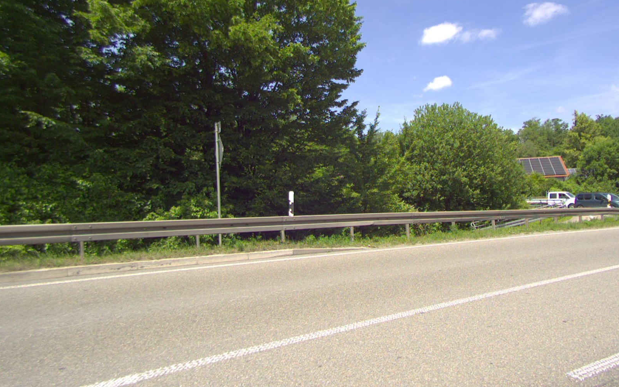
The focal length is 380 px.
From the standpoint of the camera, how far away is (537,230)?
40.8 ft

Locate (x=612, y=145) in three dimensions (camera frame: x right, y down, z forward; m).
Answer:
(47.42, -7.25, 57.02)

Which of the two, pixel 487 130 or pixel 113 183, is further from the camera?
pixel 487 130

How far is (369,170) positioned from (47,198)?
9782mm

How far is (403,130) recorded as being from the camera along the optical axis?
25347mm

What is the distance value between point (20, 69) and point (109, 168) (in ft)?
8.59

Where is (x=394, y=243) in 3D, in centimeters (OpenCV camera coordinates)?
(219, 122, 969)

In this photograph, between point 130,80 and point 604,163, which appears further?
point 604,163

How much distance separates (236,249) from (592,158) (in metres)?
68.0

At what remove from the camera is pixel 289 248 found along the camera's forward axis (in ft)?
27.2

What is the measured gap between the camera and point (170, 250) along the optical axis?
738 centimetres

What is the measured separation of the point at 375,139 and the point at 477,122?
1283 cm

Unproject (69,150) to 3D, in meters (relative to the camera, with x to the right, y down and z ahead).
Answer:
(-5.97, -1.04, 9.84)

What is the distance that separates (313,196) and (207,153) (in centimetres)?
360

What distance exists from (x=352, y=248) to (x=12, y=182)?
7.54 meters

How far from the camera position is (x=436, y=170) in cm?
2274

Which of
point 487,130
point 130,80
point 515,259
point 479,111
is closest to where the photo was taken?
point 515,259

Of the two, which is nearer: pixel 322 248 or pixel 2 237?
pixel 2 237

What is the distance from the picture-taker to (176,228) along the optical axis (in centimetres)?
761

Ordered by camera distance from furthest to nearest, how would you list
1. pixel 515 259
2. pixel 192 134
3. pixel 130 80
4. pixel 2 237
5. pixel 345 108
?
pixel 345 108
pixel 192 134
pixel 130 80
pixel 515 259
pixel 2 237

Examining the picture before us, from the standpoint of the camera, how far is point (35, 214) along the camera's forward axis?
897cm

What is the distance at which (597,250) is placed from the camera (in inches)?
345

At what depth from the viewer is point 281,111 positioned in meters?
11.7
